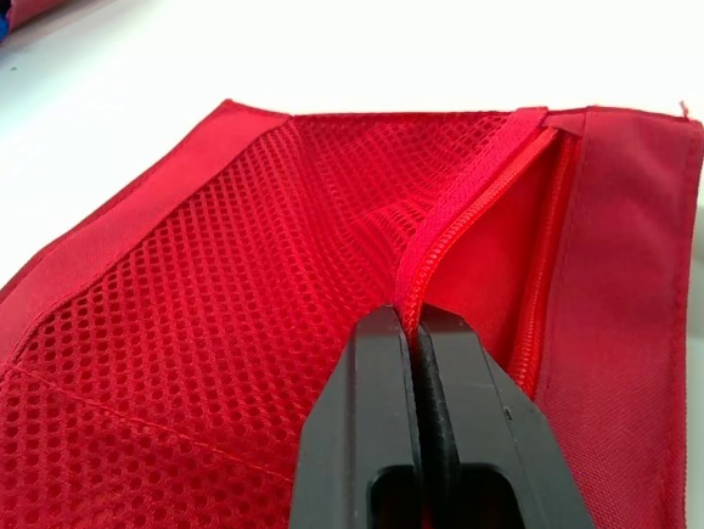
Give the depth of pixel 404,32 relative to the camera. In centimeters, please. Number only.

28.5

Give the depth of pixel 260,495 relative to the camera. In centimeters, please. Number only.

9.4

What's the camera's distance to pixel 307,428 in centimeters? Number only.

6.4

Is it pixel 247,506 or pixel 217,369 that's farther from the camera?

pixel 217,369

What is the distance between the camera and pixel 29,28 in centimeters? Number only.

37.1

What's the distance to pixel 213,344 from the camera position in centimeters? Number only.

11.9

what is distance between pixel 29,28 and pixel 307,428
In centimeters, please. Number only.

44.2

